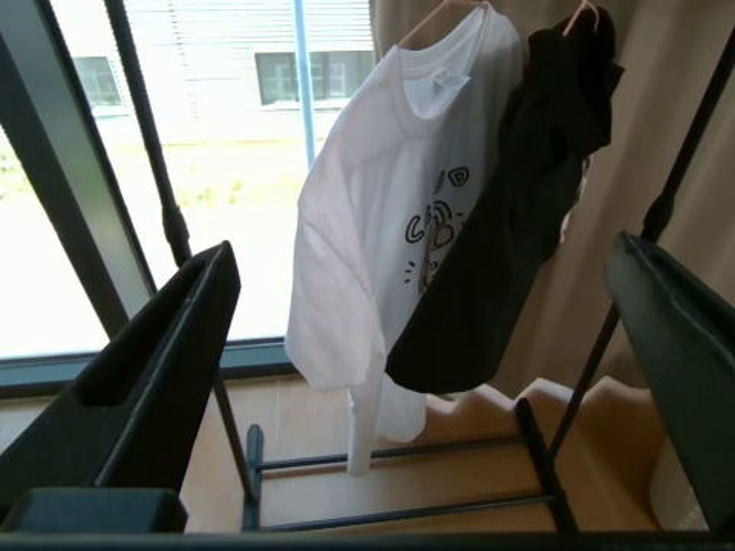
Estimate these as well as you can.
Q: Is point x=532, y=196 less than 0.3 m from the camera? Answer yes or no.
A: No
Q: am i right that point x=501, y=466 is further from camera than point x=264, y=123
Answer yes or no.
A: Yes
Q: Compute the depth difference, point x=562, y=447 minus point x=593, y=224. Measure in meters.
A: by 0.37 m
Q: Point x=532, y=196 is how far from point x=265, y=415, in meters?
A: Estimated: 1.13 m.
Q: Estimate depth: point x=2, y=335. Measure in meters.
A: Roughly 1.64 m.
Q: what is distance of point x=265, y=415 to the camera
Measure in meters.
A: 1.49 m, roughly.
